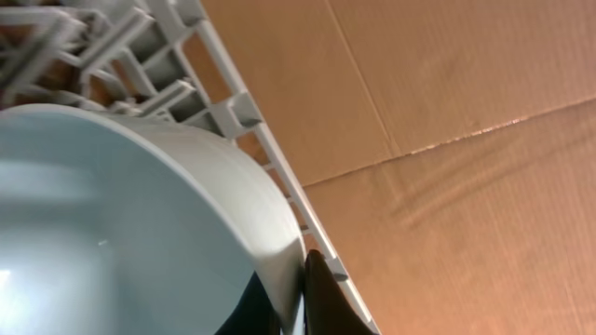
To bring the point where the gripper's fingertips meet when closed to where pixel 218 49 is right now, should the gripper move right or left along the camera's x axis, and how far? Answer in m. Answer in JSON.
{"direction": "left", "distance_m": 0.065}

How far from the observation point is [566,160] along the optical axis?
0.320m

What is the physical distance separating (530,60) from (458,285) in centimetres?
31.0

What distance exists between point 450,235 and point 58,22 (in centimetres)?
45.6

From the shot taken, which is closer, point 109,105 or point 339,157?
point 109,105

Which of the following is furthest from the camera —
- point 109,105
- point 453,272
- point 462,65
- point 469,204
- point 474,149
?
point 453,272

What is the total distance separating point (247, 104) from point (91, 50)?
0.126 metres

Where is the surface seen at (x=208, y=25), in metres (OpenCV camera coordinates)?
(-0.073, -0.118, 0.251)

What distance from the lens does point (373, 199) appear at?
0.419 meters

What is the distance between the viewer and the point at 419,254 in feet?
1.418

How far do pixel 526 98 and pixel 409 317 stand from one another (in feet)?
1.214

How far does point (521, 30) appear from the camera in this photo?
28.6cm

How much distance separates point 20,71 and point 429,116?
1.199 ft

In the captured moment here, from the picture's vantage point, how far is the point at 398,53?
330 millimetres

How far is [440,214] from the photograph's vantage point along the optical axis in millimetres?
395

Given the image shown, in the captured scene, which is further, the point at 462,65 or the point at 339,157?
the point at 339,157

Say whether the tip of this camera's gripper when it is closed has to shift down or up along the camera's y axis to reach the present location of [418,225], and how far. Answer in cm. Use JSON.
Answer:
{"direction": "down", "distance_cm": 4.7}

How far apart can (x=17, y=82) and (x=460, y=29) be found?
37.1 cm

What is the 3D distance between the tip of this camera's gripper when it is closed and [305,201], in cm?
20.3

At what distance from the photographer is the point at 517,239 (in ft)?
1.231

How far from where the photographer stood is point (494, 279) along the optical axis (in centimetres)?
41.0

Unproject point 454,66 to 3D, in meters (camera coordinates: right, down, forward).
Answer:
(0.169, -0.105, 0.318)

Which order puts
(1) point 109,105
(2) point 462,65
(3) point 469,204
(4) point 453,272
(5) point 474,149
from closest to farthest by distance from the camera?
(1) point 109,105, (2) point 462,65, (5) point 474,149, (3) point 469,204, (4) point 453,272

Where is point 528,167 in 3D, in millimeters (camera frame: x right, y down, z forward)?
(261, 1, 335)

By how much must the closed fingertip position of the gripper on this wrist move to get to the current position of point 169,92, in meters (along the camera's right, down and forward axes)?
(-0.098, -0.092, 0.140)

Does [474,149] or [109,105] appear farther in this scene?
[474,149]

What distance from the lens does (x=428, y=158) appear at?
36.9 cm
